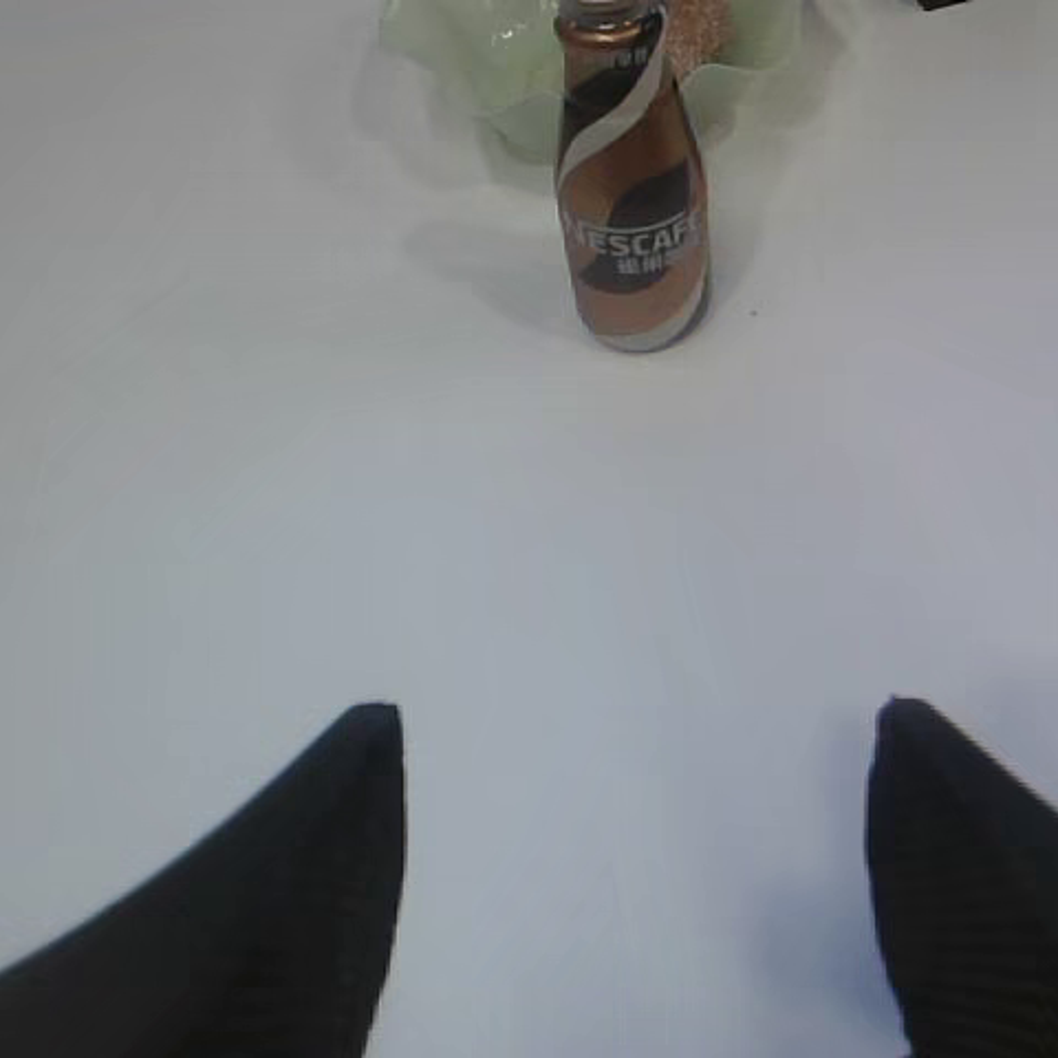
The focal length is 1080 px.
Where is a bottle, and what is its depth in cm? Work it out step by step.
Position in the image: (629, 177)
Edge pixels: (556, 178), (703, 172)
Size in the image = √((703 - 556)² + (178 - 172)²) = 147 px
Actual size ≈ 5.4 cm
Distance = focal length · actual size / size in the image = 1080 · 5.4 / 147 = 39.7 cm
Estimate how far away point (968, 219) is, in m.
0.481
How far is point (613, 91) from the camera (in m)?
0.363
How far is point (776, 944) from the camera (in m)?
0.314
